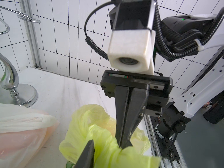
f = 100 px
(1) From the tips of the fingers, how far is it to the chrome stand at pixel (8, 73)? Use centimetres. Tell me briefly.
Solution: It's 43.8 centimetres.
